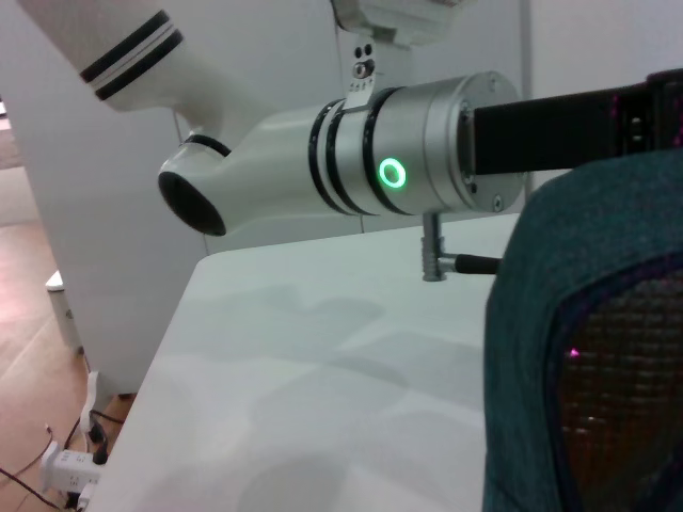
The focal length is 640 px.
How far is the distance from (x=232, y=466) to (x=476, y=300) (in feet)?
0.818

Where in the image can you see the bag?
[588, 341]

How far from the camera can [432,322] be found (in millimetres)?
486

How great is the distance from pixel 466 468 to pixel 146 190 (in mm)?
1160

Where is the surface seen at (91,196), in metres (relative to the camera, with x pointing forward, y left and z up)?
(1.363, 0.539, 0.129)

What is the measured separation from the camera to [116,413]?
163.2cm

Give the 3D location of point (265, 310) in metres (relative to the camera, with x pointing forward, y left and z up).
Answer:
(0.524, 0.068, -0.043)

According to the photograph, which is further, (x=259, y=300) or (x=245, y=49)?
(x=245, y=49)

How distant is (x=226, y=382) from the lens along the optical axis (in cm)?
42.8

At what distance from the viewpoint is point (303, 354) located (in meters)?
0.454

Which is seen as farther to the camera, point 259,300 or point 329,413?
point 259,300

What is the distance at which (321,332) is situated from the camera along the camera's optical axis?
0.483 m

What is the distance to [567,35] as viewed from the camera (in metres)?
1.015

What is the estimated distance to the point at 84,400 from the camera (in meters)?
1.735

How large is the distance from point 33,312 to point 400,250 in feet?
6.611

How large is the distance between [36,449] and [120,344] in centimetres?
33.8

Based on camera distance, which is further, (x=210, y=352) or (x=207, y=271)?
(x=207, y=271)

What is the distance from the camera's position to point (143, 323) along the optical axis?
1497 millimetres
